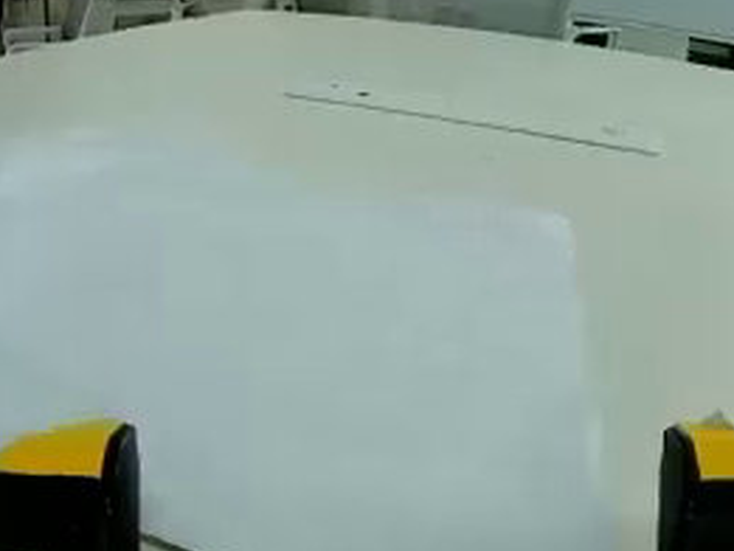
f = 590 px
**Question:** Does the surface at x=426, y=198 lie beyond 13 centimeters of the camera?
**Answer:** Yes.

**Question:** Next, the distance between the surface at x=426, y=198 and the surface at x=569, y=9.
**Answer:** 85 centimeters.

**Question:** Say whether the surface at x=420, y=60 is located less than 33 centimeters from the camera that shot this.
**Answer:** No.

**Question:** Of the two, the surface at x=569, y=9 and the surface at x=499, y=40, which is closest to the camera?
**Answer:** The surface at x=499, y=40.

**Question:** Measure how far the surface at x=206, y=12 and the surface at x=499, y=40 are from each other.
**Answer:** 315 centimeters.

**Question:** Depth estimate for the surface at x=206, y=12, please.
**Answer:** 341 centimeters.

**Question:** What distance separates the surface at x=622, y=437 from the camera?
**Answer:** 16 centimeters.

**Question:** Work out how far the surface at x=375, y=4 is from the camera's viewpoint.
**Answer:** 111 centimeters.

